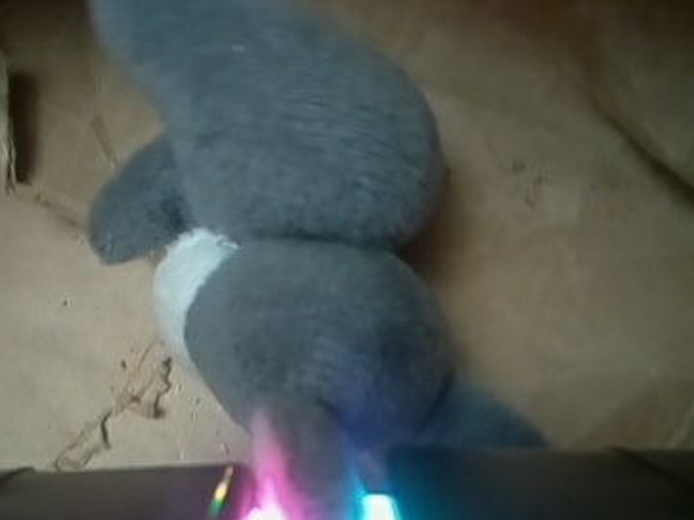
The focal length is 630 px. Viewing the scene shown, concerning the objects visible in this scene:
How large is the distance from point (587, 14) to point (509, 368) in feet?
0.199

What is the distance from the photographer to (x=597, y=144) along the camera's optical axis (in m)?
0.119

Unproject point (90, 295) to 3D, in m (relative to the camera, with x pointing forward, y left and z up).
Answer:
(0.115, 0.048, -0.007)

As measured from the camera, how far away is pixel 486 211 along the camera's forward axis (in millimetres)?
117

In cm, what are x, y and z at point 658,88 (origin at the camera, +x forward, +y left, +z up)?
(10.6, -5.1, 2.8)

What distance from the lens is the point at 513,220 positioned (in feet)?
0.379

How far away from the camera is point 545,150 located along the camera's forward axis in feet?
0.395

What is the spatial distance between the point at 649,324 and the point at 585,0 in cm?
5.4

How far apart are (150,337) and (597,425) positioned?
77 millimetres

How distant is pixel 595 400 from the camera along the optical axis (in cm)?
10.2

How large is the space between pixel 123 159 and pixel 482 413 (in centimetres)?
8.1

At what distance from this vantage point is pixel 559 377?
104 mm

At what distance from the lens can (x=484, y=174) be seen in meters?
0.120

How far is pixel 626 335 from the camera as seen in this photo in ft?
0.347

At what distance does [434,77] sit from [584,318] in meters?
0.054

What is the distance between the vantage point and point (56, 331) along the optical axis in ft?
0.369

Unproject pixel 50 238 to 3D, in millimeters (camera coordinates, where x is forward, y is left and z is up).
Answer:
(120, 58, 5)
